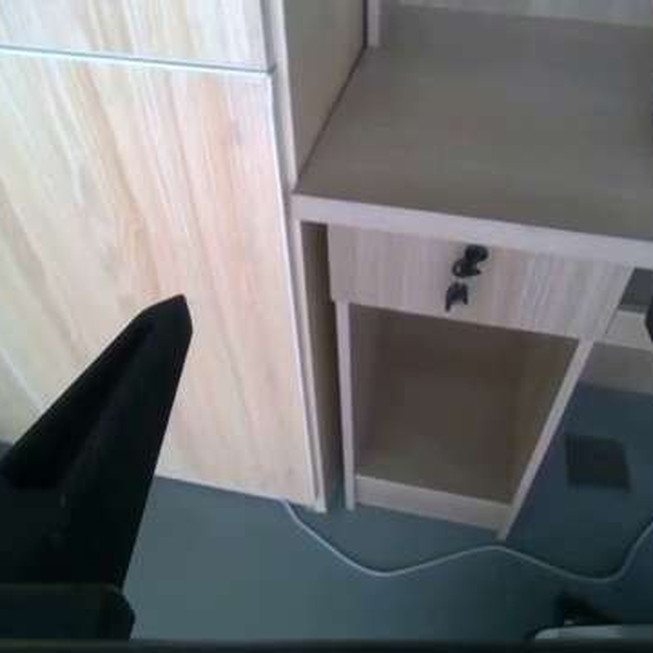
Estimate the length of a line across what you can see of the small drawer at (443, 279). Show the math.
Physical size ≈ 28.8 cm
Opposite edges: (331, 263), (617, 304)
Size in pixels = √((617 - 331)² + (304 - 263)²) = 289 px
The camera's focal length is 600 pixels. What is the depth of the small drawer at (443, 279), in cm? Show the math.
Depth = focal length · physical size / size in pixels = 600 · 28.8 / 289 = 59.8 cm
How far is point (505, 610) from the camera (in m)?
0.970
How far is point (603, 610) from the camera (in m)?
0.969
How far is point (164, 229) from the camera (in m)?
0.605
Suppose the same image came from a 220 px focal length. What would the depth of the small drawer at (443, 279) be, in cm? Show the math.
Depth = focal length · physical size / size in pixels = 220 · 28.8 / 289 = 21.9 cm
